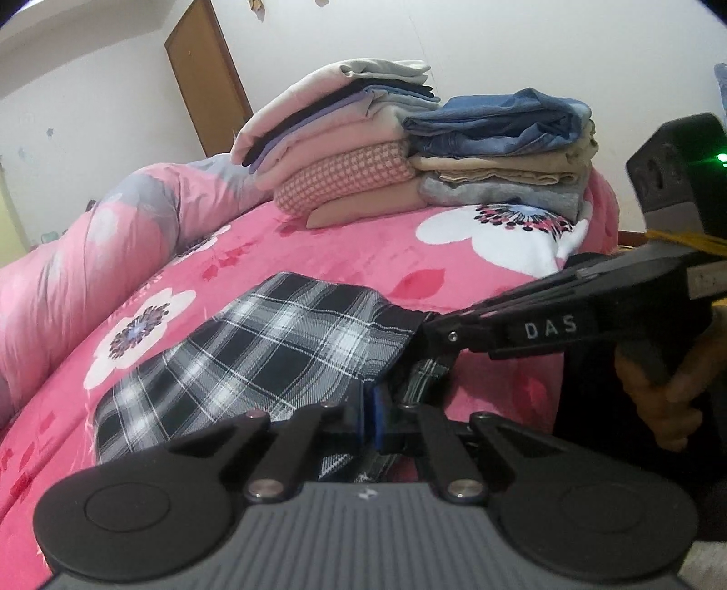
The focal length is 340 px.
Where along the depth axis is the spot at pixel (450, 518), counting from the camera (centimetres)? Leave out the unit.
4.9
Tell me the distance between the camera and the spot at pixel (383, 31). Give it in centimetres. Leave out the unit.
109.7
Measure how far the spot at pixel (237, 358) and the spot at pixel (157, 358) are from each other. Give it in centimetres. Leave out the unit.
11.7
